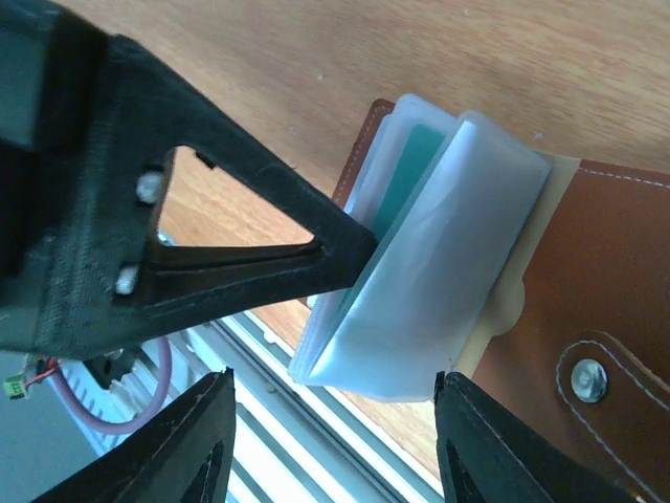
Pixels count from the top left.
Prompt: The point at x=137, y=286 and the point at x=266, y=69: which one is nearer to the camera? Tell me briefly.
Response: The point at x=137, y=286 sits closer.

Prompt: Estimate depth: the point at x=640, y=104. Report lengths in cm. Tell me briefly.
Response: The camera is 13.9 cm from the point at x=640, y=104.

Prompt: From this vantage point, how far off is the point at x=134, y=227? Report lengths in cm. Tell me briefly.
Response: It's 8.1 cm away.

Prompt: Report the depth value at the point at x=408, y=446. Report lengths in cm. Tell me briefly.
Response: It's 18.1 cm away.

Prompt: Does the point at x=48, y=212 fall at a range of less than 17 cm from the camera?
Response: Yes.

